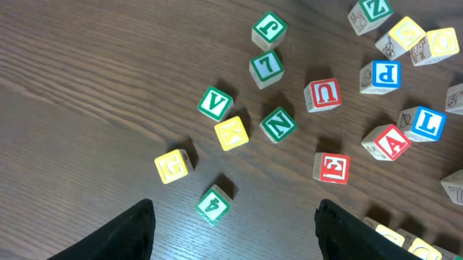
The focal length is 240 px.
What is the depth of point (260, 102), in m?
0.290
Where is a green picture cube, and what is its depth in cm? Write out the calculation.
Position in the image: (215, 103)
Edges: (203, 96), (227, 111)
Span in the image = √((227 − 203)² + (111 − 96)²) = 28 px
True span ≈ 3.2 cm
Depth = focal length × true span / span in the image = 240 × 3.2 / 28 = 27.4 cm
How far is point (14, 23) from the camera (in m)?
0.319
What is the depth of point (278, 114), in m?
0.257
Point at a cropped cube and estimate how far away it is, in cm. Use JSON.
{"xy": [269, 28], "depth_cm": 26.7}
